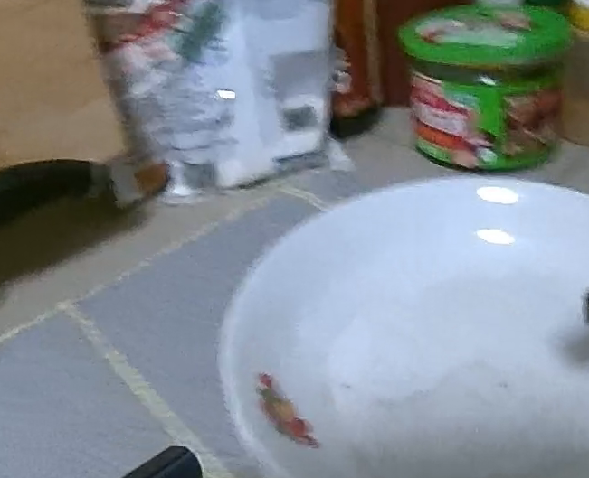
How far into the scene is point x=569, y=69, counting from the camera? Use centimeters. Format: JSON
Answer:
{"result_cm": 38.3}
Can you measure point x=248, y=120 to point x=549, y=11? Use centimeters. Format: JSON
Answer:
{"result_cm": 20.0}
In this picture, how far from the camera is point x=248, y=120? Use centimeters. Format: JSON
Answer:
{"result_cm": 38.3}
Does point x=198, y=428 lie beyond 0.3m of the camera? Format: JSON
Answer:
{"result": false}
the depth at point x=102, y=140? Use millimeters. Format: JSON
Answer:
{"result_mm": 351}
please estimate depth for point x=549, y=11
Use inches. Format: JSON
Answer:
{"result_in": 15.3}
